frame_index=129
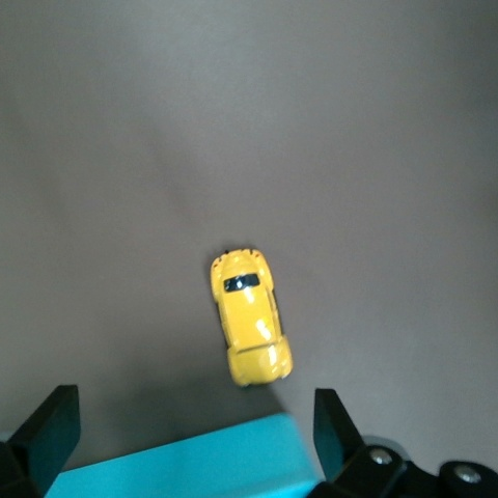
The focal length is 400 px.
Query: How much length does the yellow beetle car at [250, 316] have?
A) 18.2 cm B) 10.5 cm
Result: B) 10.5 cm
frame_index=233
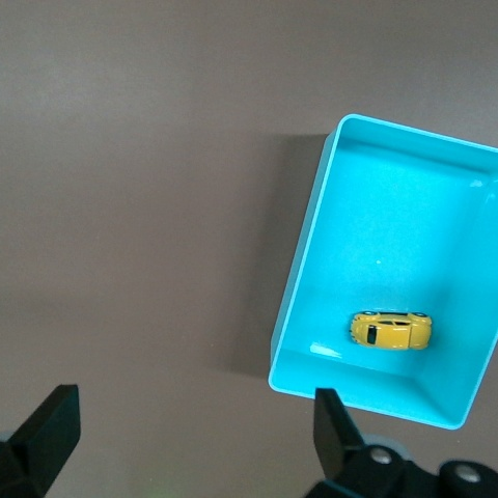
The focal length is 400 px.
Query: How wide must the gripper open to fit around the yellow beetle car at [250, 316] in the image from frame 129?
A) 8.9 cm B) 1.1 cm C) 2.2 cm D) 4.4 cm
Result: D) 4.4 cm
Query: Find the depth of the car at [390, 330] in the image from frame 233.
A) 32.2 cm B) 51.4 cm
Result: B) 51.4 cm
